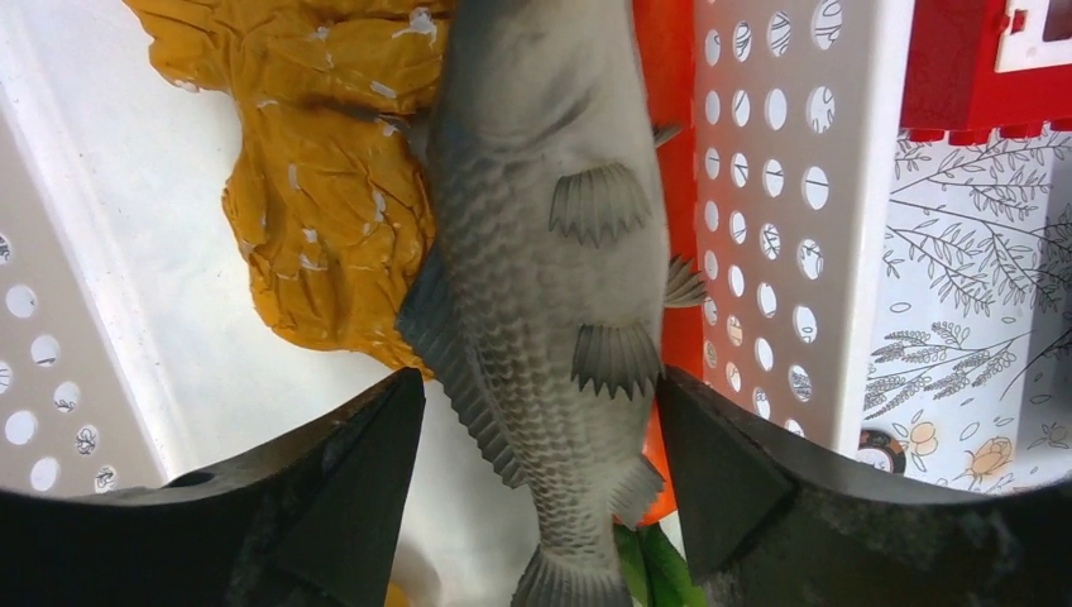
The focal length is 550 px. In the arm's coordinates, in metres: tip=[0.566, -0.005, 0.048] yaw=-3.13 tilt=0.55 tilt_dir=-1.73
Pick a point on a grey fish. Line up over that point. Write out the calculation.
Grey fish: pixel (549, 281)
Spot straight below the gripper: (538, 376)
Gap right in the image ≈ 0.000 m
Gap up in the image ≈ 0.035 m
Image right, in the arm's axes = (cos(yaw), sin(yaw)) = (cos(-3.13), sin(-3.13)) = (-1.000, -0.012)
Image up, in the arm's axes = (-sin(yaw), cos(yaw)) = (0.012, -1.000)
Move = gap right * image right + gap up * image up = 0.000 * (-1.000, -0.012) + 0.035 * (0.012, -1.000) = (0.000, -0.035) m
Target = tip + move = (0.566, -0.005) + (0.000, -0.035) = (0.566, -0.040) m
Length of the move = sqrt(0.000^2 + (-0.035)^2) = 0.035 m
Lined up before the move (within 0.02 m)? 0.035 >= 0.02, so no
